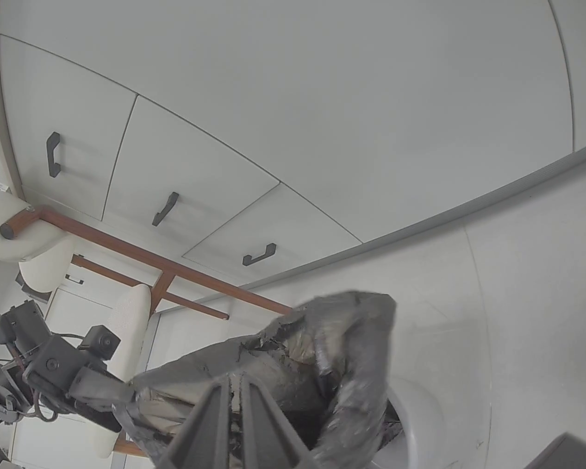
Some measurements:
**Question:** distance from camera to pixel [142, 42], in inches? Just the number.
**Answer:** 6.5

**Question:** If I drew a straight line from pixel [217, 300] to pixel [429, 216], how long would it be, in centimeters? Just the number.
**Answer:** 88.8

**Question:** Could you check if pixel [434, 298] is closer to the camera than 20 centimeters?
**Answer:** no

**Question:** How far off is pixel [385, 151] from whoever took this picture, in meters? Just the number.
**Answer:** 0.289

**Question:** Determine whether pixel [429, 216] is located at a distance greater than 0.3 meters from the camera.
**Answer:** yes

